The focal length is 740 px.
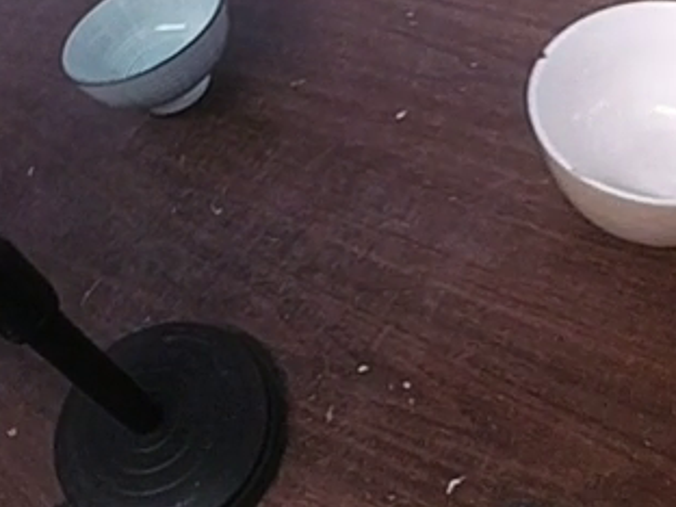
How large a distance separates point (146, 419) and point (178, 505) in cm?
4.0

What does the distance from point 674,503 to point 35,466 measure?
0.282 meters

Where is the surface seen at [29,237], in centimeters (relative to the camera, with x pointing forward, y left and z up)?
(42.6, 18.9, 0.7)

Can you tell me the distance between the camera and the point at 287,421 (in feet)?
1.022

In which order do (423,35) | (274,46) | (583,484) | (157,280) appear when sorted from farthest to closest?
(274,46) → (423,35) → (157,280) → (583,484)

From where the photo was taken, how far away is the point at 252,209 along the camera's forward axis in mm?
389

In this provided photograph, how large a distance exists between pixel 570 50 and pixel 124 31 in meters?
0.301

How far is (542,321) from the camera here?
0.305 m

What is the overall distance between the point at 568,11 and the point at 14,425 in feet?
1.272

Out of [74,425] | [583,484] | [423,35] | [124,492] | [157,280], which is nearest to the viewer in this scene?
[583,484]

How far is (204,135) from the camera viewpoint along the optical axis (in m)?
0.434

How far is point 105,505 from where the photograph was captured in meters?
0.293

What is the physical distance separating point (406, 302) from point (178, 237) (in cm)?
13.6

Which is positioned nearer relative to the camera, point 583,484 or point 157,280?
point 583,484

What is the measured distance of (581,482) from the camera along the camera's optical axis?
262mm

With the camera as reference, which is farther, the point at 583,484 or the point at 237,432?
the point at 237,432

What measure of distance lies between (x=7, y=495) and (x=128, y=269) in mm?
138

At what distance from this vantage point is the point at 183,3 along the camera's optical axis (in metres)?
0.457

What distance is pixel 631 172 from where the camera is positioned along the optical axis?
0.314 m

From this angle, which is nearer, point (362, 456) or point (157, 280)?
point (362, 456)

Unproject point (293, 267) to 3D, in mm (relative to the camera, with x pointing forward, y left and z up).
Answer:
(359, 22, -7)

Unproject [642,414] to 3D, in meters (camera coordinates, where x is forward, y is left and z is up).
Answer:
(0.269, -0.119, -0.065)

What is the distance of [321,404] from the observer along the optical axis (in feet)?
1.024
